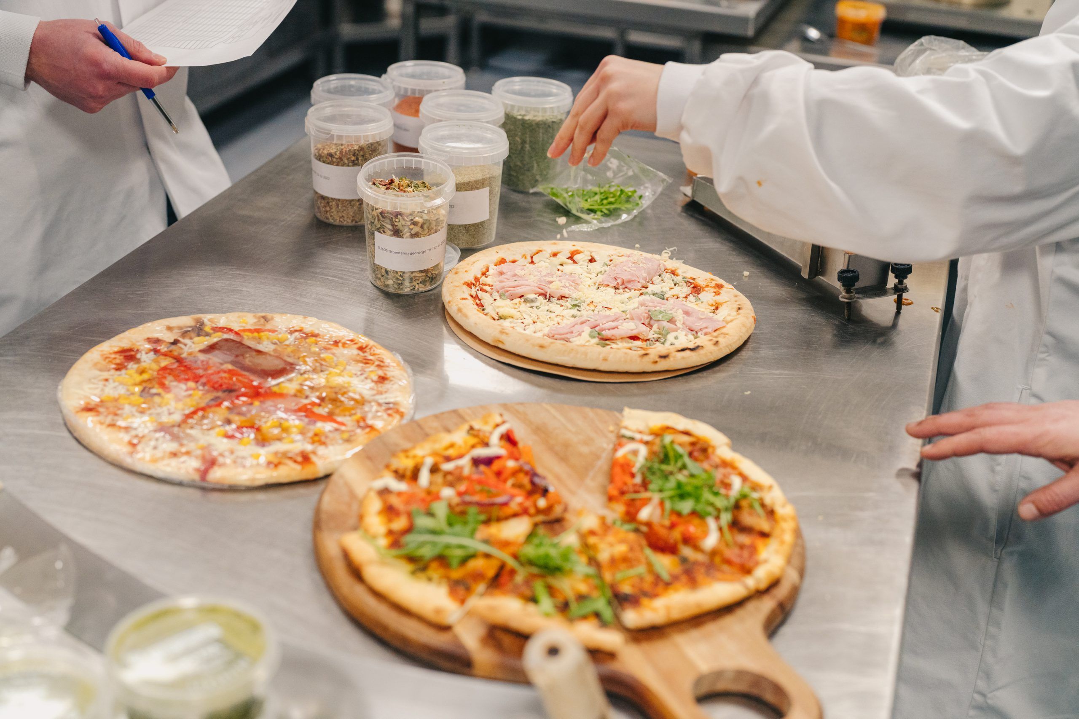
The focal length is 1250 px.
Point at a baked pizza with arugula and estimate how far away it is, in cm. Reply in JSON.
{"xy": [561, 555], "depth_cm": 76.7}
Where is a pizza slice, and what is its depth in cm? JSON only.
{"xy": [688, 521], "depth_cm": 82.5}
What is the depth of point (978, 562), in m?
0.987
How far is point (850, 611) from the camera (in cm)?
78.5
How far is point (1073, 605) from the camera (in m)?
0.967
